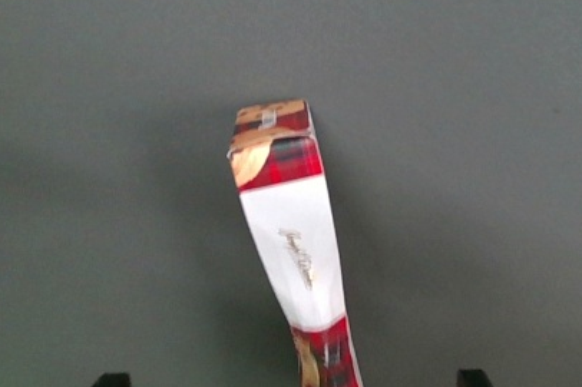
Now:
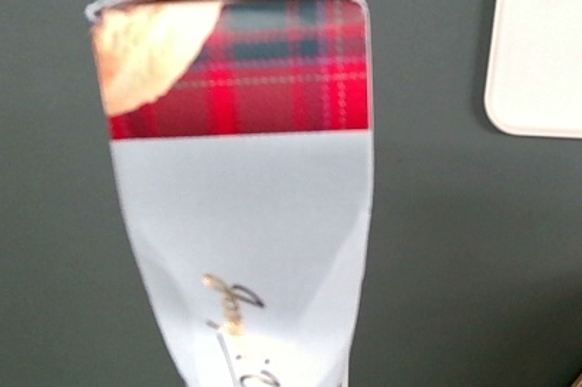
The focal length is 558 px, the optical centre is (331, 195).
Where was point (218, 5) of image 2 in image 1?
moved
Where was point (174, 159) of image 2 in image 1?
moved
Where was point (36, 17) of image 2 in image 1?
out of view
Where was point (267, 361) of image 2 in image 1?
moved
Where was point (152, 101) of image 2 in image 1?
moved
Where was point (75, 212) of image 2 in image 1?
out of view
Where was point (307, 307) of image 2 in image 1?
moved
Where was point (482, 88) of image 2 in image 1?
out of view
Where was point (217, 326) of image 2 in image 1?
moved
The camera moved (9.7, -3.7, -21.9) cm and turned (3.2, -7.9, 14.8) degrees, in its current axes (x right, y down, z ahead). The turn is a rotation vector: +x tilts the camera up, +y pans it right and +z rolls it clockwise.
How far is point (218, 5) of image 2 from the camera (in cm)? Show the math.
Match in image 1: it moved, so can't triangulate
Depth ~ 7.5 cm
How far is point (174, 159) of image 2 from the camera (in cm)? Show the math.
Match in image 1: it moved, so can't triangulate
Depth ~ 7.8 cm
